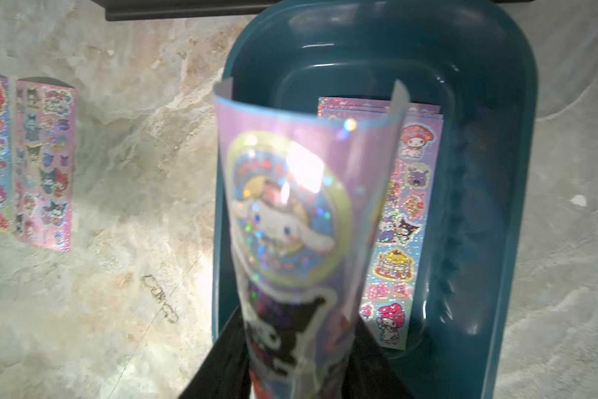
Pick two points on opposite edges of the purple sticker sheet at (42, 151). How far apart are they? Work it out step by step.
Real size: about 17.3 cm
Endpoints: (39, 246), (45, 84)
Apparent size = sqrt((45 - 39)^2 + (246 - 84)^2) = 162 px
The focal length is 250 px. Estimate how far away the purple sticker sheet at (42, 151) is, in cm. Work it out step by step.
Depth = focal length * real size / apparent size = 250 * 17.3 / 162 = 26.7 cm
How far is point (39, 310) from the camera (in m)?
0.309
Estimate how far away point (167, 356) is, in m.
0.270
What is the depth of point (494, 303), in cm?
14.2
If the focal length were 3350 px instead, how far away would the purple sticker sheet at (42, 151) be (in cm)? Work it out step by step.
Depth = focal length * real size / apparent size = 3350 * 17.3 / 162 = 357.7 cm
